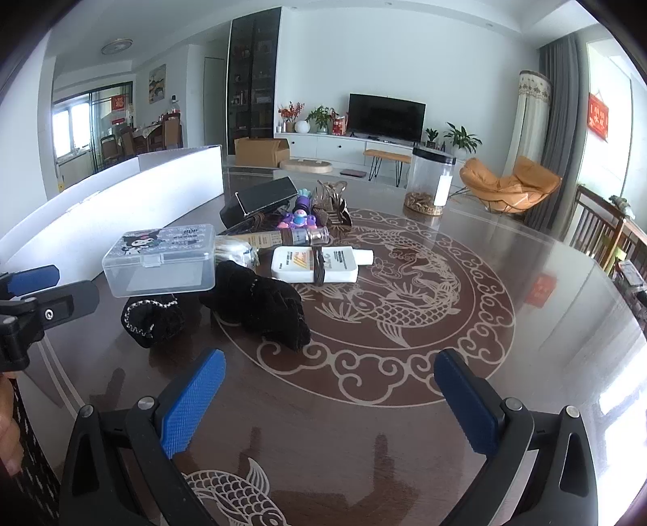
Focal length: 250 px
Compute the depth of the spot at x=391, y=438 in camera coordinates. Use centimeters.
12.8 centimeters, roughly.
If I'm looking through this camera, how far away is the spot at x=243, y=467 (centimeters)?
10.6 centimeters, roughly.
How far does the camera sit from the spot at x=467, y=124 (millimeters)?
Roughly 2076 millimeters.
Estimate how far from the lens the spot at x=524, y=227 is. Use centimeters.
46.9 centimeters, roughly.
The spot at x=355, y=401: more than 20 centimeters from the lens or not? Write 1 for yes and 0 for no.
0
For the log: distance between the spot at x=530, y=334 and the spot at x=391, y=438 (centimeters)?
About 19.6 centimeters, straight-line.
